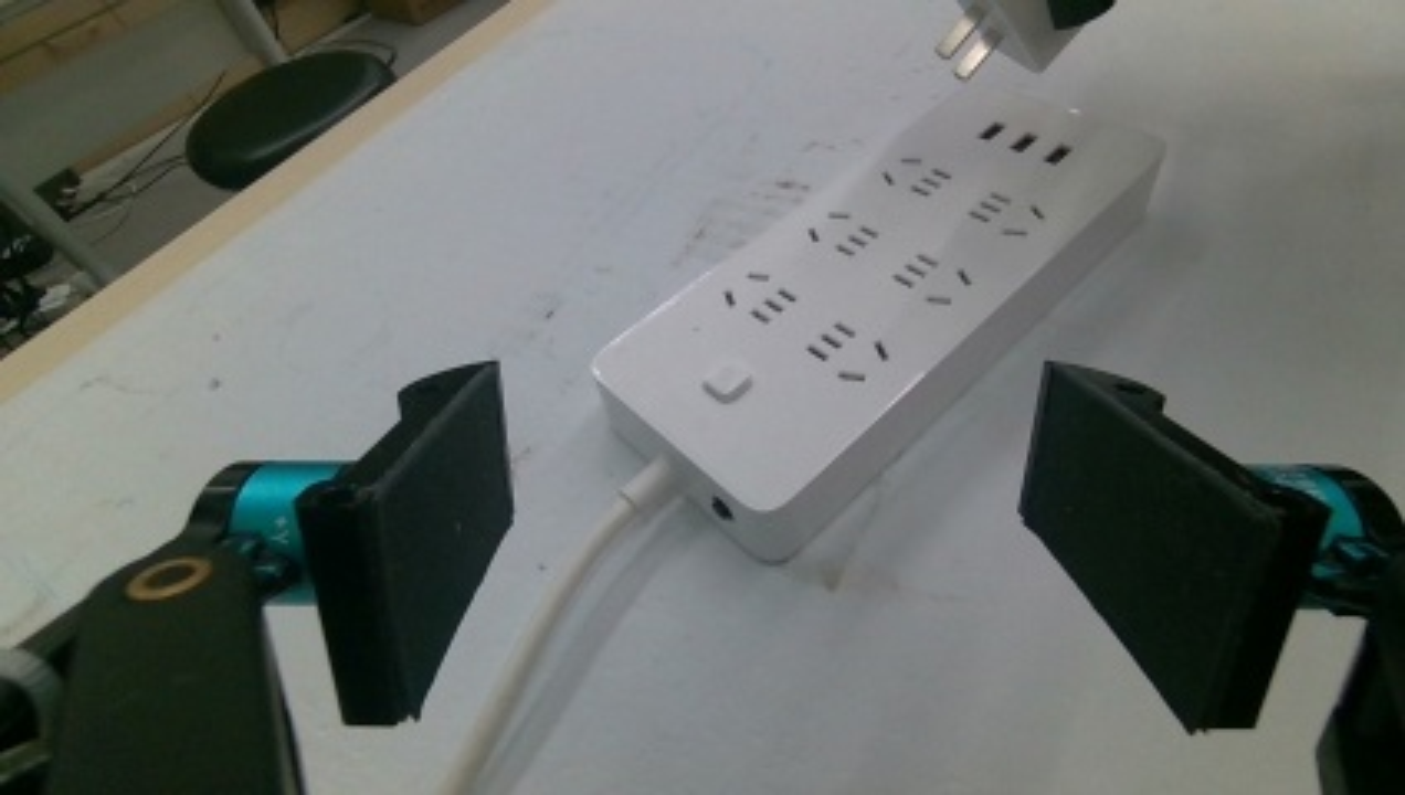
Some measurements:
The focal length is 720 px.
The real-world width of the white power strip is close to 9 centimetres.
